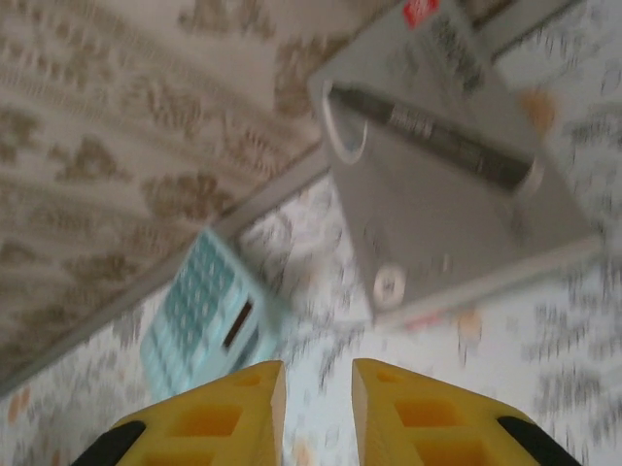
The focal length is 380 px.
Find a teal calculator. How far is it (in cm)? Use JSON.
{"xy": [204, 316], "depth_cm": 24.6}
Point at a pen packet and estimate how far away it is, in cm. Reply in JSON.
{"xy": [437, 194], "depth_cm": 15.5}
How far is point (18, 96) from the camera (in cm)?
18.8
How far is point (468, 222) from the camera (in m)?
0.144
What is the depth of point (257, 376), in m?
0.081
